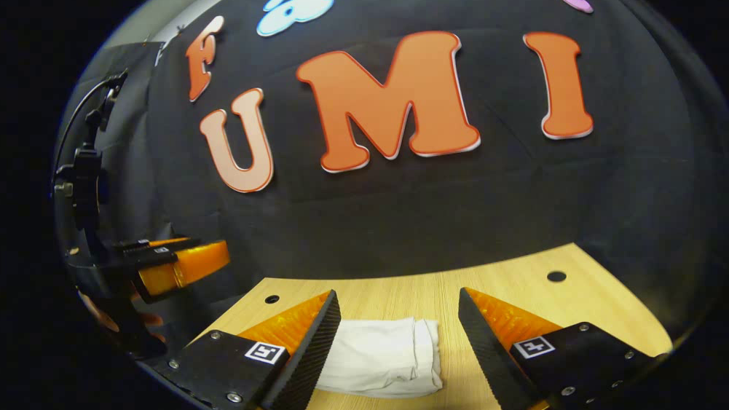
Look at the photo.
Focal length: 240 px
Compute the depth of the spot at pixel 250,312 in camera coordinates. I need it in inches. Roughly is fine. approximately 25 in
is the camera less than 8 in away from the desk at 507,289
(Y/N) N
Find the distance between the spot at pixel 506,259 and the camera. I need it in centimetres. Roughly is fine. approximately 58 cm
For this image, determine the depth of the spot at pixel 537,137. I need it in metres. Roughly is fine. approximately 0.42 m
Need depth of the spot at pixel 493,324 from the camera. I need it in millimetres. approximately 90 mm
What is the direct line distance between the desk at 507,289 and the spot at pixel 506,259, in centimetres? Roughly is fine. approximately 15 cm
